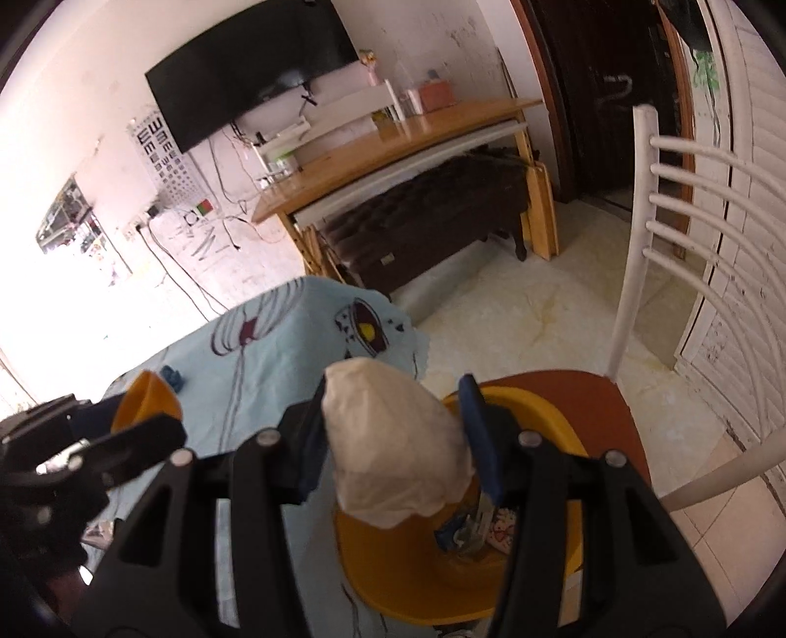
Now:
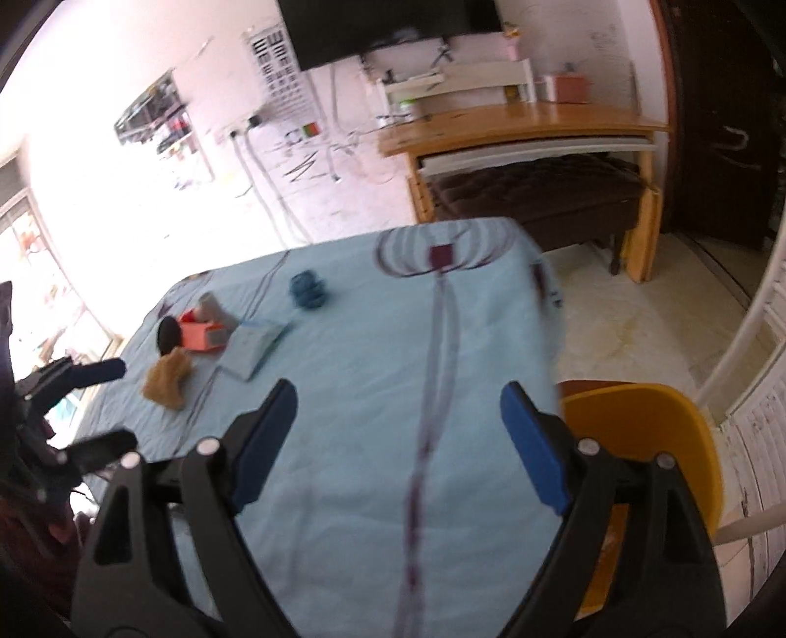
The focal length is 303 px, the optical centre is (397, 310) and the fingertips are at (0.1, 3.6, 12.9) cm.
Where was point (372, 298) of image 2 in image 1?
[205, 377]
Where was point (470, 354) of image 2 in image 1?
[242, 412]
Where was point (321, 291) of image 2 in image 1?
[176, 380]
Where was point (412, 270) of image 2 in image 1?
[228, 348]
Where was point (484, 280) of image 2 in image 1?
[266, 346]
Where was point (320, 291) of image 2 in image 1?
[174, 381]
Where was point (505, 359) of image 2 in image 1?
[261, 413]
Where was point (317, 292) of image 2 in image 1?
[172, 381]
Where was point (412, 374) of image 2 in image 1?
[214, 433]
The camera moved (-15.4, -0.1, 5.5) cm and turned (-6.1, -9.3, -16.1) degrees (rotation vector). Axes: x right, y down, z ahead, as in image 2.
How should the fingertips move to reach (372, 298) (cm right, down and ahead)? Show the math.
Match in image 1: (205, 377)
Lens distortion: too large to triangulate
Depth ≈ 26.2 cm
Right of the camera = (x − centre x) × depth / focal length = (372 − 397) × 26.2 / 303 = -2.2 cm
Down from the camera = (y − centre y) × depth / focal length = (298 − 310) × 26.2 / 303 = -1.0 cm
From the fingertips = (right, down, depth) − fingertips = (-2.2, -1.0, 26.2) − (0.1, 3.6, 12.9) = (-2.3, -4.6, 13.3) cm
Would the fingertips close on that exact spot? no
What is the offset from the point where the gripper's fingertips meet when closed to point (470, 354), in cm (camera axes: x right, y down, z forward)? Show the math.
Match in image 1: (242, 412)
Lens distortion: too large to triangulate
Depth ≈ 19.1 cm
Right of the camera ≈ 4.7 cm
Down from the camera ≈ 2.9 cm
From the fingertips = (right, down, depth) − fingertips = (4.7, 2.9, 19.1) − (0.1, 3.6, 12.9) = (4.6, -0.7, 6.2) cm
Would the fingertips close on that exact spot? no
